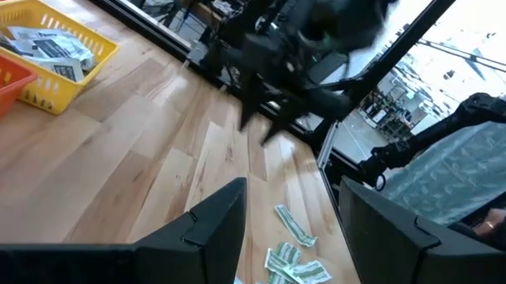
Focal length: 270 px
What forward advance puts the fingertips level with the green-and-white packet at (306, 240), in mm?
The green-and-white packet at (306, 240) is 265 millimetres ahead.

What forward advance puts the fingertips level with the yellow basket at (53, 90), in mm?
The yellow basket at (53, 90) is 193 millimetres ahead.

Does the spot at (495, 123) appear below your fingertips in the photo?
No.

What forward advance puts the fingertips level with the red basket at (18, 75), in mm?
The red basket at (18, 75) is 162 millimetres ahead.

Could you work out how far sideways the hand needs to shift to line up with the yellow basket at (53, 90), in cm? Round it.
For the yellow basket at (53, 90): 24 centimetres left.

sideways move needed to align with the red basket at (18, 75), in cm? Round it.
Estimate: 25 centimetres left.

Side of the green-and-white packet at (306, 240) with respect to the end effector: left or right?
Right, as far as I can tell.

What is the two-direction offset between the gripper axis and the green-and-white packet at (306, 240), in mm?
Move 48 millimetres right and 235 millimetres down.

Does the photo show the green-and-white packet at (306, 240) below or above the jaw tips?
In the photo, the green-and-white packet at (306, 240) is below the jaw tips.

